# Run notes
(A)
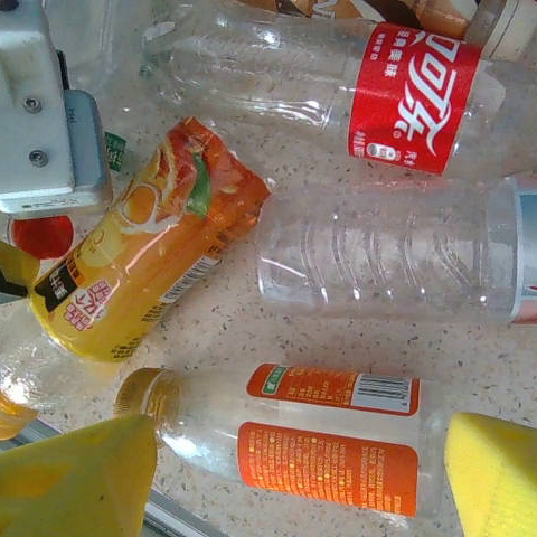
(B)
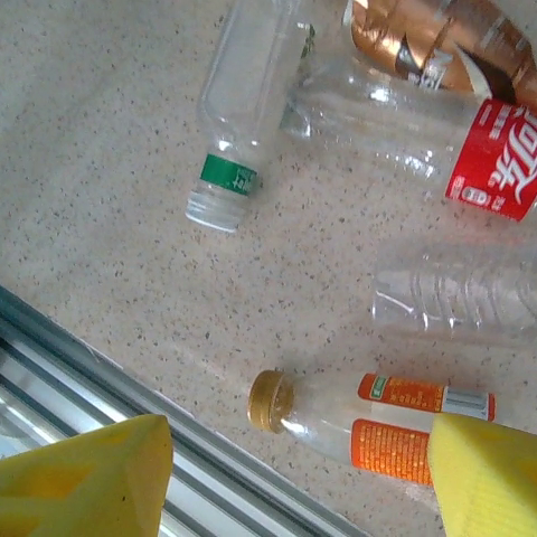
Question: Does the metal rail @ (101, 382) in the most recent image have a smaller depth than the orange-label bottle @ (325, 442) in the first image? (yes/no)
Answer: No.

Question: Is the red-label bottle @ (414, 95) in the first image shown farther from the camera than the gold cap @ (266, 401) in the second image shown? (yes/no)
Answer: No.

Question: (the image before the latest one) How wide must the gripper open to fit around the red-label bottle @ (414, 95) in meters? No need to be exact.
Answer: 0.05

